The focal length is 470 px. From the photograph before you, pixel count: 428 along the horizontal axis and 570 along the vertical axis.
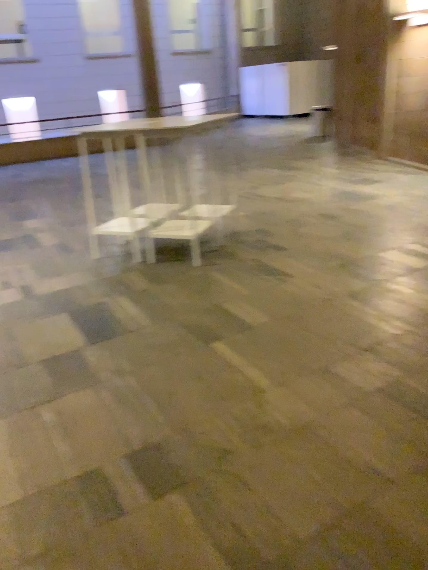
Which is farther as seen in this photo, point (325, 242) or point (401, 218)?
point (401, 218)

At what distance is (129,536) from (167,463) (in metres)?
0.37

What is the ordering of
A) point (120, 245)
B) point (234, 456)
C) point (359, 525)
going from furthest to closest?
point (120, 245)
point (234, 456)
point (359, 525)

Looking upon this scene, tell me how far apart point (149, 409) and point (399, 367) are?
4.39 ft

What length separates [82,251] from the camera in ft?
15.8

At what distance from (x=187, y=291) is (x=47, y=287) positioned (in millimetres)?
1214

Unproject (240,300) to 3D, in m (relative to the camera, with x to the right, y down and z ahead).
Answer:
(0.20, 0.16, 3.47)

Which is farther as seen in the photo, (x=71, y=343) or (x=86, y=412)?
(x=71, y=343)

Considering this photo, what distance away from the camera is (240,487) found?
73.3 inches

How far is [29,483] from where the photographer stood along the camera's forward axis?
1961mm

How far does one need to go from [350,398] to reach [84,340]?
168 centimetres

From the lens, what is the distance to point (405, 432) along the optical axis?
209 centimetres

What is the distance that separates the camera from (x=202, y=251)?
4523 millimetres

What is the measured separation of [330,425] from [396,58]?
184 cm

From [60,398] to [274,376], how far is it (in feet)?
3.73

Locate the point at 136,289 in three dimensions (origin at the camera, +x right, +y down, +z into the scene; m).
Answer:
(-0.62, 0.09, 3.79)

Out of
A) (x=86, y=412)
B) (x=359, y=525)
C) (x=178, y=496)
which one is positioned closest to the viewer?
(x=359, y=525)

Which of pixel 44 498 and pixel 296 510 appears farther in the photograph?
pixel 44 498

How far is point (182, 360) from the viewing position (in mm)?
2770

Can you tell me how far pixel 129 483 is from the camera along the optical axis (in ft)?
6.31

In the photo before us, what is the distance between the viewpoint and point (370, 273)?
3.75m

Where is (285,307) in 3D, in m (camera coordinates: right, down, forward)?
(0.50, 0.20, 3.31)

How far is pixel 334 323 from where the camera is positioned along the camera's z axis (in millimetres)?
3055
